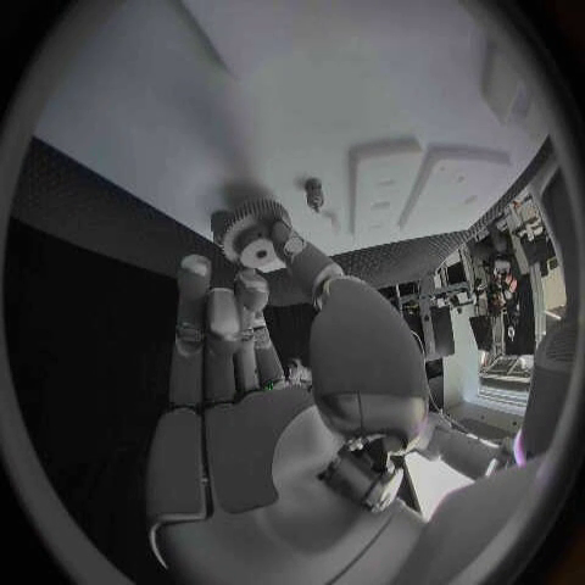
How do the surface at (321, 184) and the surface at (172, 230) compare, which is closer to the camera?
The surface at (321, 184).
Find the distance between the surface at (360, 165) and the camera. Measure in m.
0.096 m.
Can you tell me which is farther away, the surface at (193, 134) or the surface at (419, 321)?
The surface at (419, 321).
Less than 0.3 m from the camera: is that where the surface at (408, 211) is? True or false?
True.
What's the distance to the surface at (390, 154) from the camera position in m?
0.084 m.
